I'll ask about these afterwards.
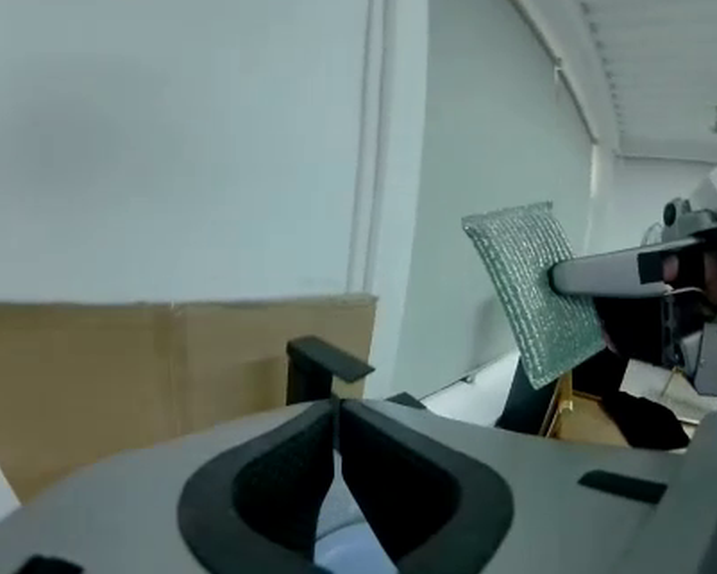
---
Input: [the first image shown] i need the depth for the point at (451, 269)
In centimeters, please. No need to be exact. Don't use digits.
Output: one hundred three centimetres
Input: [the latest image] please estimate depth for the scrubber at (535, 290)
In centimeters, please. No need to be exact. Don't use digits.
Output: eighteen centimetres
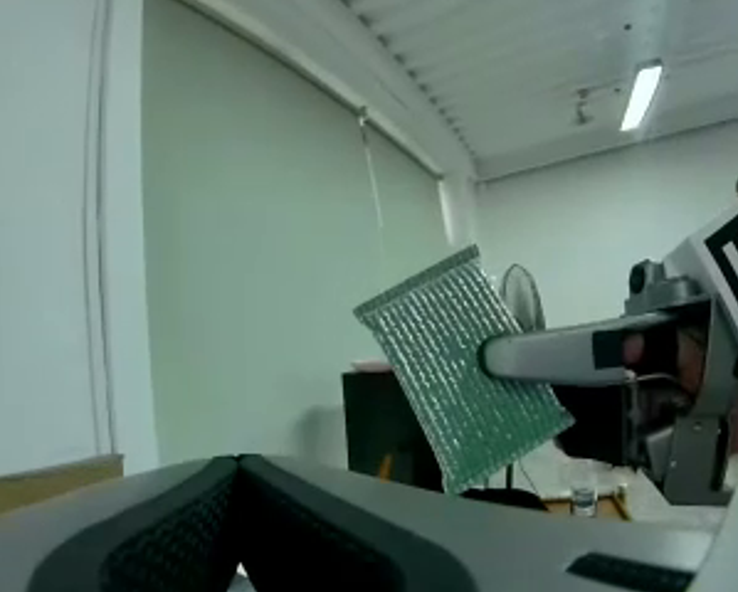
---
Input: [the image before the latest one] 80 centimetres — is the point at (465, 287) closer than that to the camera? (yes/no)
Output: no
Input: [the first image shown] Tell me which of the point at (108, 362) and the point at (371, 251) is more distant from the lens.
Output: the point at (371, 251)
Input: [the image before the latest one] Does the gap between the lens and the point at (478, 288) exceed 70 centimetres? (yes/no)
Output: yes
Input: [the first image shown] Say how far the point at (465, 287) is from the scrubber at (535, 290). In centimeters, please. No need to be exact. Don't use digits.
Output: ninety-nine centimetres
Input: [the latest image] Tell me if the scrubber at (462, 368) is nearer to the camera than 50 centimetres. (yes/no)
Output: yes
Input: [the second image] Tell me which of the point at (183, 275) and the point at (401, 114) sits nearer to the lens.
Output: the point at (183, 275)
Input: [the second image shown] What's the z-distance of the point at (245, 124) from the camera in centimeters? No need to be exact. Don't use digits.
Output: one hundred forty-one centimetres
